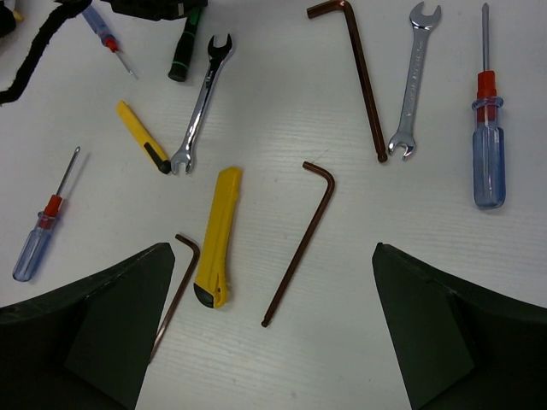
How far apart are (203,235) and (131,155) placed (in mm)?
123

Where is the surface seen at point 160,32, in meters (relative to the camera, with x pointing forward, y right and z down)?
(0.363, -0.120, -0.186)

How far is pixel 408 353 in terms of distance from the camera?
4.28 inches

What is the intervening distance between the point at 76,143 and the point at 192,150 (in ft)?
0.506

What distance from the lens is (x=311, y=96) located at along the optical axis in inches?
11.83

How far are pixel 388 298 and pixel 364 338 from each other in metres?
0.154

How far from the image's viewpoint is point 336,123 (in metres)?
0.291

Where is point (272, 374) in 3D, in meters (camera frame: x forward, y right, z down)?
(0.281, 0.001, 0.144)

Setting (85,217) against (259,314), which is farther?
(85,217)

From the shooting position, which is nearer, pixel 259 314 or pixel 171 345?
pixel 259 314

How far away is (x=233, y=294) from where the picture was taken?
0.300 metres

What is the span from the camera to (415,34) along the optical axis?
0.277m

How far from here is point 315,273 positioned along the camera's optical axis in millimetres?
280

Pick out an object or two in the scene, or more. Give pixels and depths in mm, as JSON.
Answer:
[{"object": "long hex key", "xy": [361, 71], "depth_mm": 283}, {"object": "small yellow cutter", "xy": [141, 135], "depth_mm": 343}, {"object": "small hex key", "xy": [179, 290], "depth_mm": 316}, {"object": "yellow knife", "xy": [214, 235], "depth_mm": 301}, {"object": "dark hex key", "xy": [301, 248], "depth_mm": 283}]

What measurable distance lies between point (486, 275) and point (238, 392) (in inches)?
8.69

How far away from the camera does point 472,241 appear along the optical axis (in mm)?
248

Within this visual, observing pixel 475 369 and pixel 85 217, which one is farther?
pixel 85 217

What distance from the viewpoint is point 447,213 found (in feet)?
0.837
